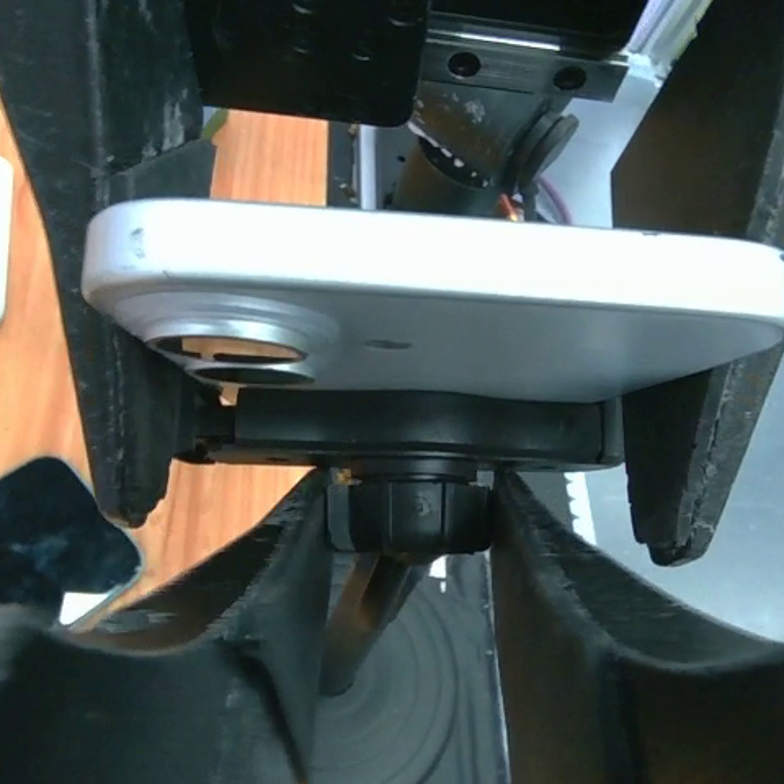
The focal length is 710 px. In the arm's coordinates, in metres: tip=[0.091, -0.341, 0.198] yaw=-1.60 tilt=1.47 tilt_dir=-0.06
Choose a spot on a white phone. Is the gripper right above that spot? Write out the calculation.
White phone: pixel (317, 298)
Where the gripper would land: (413, 481)
Error right in the image ≈ -0.032 m
Error up in the image ≈ -0.023 m, ignoring height (the point only appears above the landing spot because of the viewpoint)
Image right, in the arm's axes = (cos(yaw), sin(yaw)) = (cos(-1.60), sin(-1.60)) = (-0.029, -1.000)
Image up, in the arm's axes = (-sin(yaw), cos(yaw)) = (1.000, -0.029)
Move = error right × image right + error up × image up = -0.032 × (-0.029, -1.000) + (-0.023) × (1.000, -0.029) = (-0.022, 0.033) m
Target = tip + move = (0.091, -0.341) + (-0.022, 0.033) = (0.069, -0.308) m
Length of the move = √((-0.022)² + 0.033²) = 0.040 m
Lined up (within 0.02 m)? 0.040 ≥ 0.02, so no
